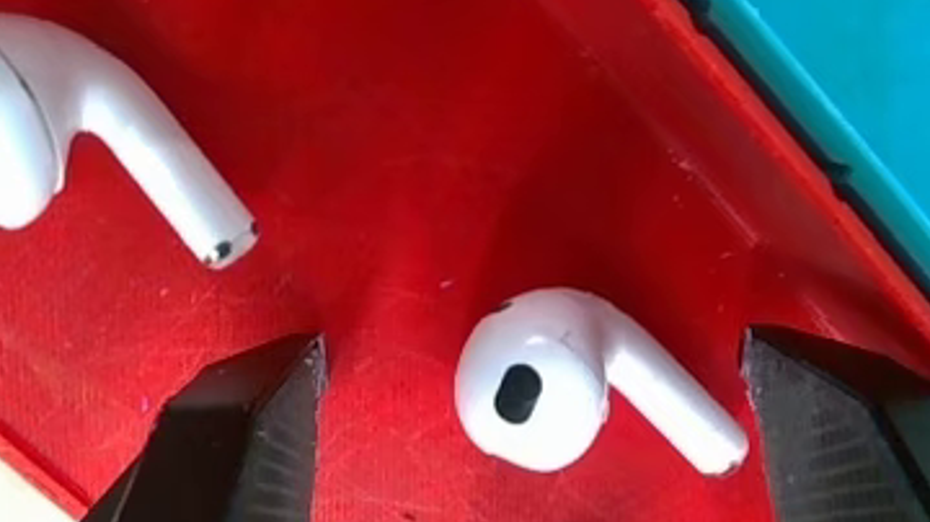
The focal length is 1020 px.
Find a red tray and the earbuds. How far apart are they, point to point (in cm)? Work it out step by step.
Red tray: at (321, 45), depth ≈ 10.8 cm
Earbuds: at (554, 386), depth ≈ 10.7 cm
Gap in the image plane ≈ 4.4 cm
Depth gap = 10.8 - 10.7 = 0.1 cm
Straight-line distance = √(gap in the image plane² + depth gap²) = √(4.4² + 0.1²) = 4.4 cm
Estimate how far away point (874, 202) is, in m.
0.080
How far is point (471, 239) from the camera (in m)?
0.114
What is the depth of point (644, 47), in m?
0.091
